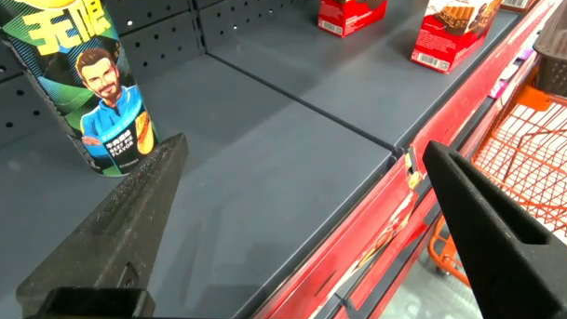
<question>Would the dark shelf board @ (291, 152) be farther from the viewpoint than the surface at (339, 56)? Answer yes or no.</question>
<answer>no</answer>
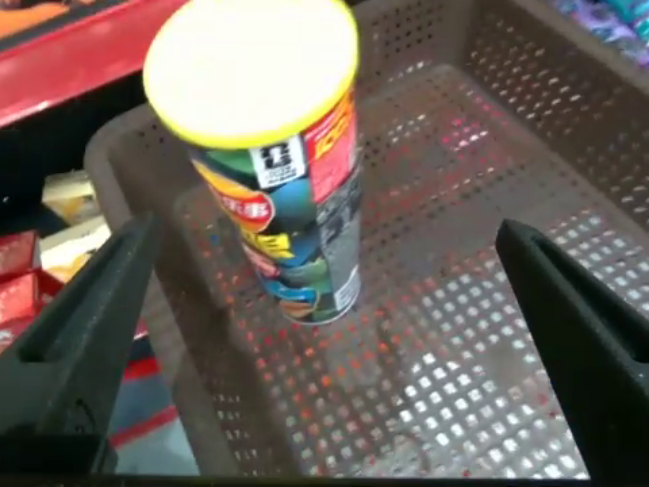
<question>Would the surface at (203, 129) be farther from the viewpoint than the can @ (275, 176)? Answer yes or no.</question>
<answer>no</answer>
